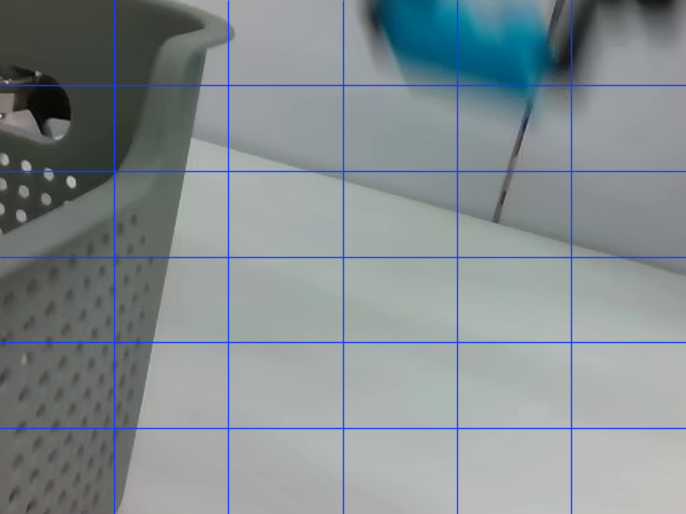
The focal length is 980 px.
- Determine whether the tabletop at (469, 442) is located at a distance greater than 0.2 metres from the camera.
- Yes.
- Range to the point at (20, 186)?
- The depth is 0.385 metres.
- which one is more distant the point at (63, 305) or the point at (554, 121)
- The point at (554, 121) sits farther back.
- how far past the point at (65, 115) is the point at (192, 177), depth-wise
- Around 0.253 metres, I think.
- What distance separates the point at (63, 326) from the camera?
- 0.260 metres from the camera.
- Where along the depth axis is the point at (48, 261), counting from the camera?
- The depth is 0.239 metres.
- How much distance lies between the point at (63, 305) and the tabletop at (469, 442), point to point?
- About 0.287 metres.
